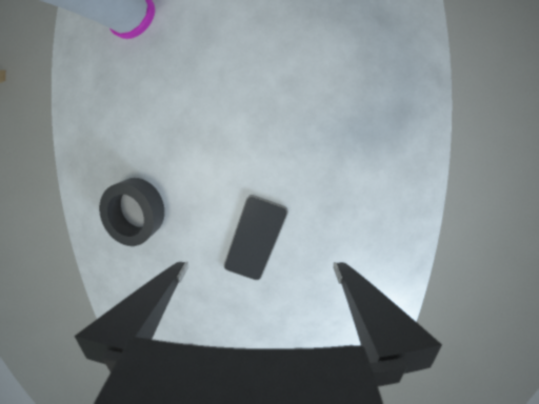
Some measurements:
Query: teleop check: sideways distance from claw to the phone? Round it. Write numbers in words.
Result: two centimetres to the left
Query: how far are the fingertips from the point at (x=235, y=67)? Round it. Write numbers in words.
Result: thirty-four centimetres
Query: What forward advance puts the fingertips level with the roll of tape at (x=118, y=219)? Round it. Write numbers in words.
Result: twenty-six centimetres
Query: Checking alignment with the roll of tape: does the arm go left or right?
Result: left
